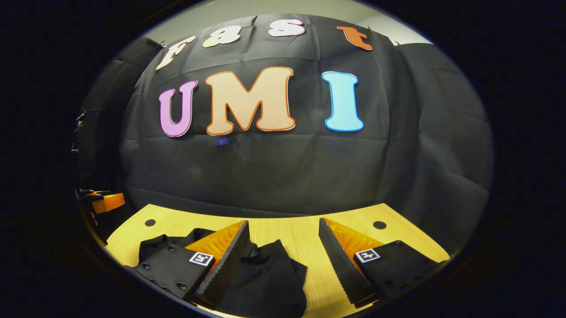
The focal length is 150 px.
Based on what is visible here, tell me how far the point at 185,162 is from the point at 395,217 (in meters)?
0.946

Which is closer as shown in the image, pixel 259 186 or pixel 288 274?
pixel 288 274

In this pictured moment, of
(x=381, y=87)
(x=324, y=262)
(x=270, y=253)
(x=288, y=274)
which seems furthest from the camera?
(x=381, y=87)

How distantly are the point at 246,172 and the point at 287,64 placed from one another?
1.805ft

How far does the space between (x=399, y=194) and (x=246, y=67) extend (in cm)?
100.2

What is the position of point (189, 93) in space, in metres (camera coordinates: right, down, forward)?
(-0.416, -0.419, 0.484)

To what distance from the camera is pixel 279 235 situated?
15.86 inches

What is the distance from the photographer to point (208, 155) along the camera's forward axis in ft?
1.888

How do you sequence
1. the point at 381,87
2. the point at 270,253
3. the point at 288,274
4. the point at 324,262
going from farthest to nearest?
the point at 381,87 > the point at 270,253 > the point at 324,262 > the point at 288,274

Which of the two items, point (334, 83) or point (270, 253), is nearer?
point (270, 253)

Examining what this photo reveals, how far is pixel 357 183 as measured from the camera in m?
0.557

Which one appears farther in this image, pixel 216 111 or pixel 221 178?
pixel 221 178

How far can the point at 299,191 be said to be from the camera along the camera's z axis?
590 mm

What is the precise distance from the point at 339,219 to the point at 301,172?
0.823ft

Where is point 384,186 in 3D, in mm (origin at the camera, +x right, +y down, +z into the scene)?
(495, 71, 552)

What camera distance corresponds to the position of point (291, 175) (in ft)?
1.883

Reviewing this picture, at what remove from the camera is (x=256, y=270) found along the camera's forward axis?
249 mm

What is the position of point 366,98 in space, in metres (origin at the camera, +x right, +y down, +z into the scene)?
(0.366, -0.355, 0.459)

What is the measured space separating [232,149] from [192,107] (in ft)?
1.029

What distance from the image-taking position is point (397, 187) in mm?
554

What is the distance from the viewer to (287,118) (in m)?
0.515

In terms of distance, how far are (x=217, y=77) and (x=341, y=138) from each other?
0.600 metres

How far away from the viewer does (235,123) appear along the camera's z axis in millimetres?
529
